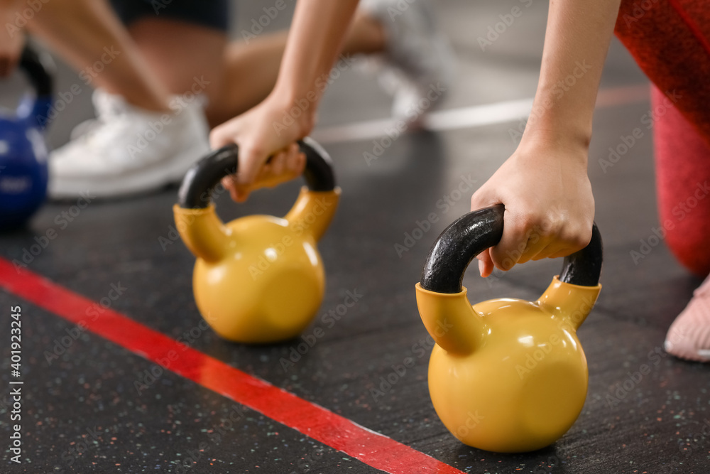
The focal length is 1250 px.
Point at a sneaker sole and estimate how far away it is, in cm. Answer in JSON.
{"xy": [131, 179], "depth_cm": 198.9}
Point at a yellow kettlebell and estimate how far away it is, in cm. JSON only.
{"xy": [505, 343], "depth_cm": 121.5}
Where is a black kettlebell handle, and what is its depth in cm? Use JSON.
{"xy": [488, 237], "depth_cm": 117.2}
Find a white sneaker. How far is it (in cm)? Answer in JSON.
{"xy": [128, 149], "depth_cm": 199.3}
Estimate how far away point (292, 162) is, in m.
1.418
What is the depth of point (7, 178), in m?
1.756
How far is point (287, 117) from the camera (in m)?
1.400
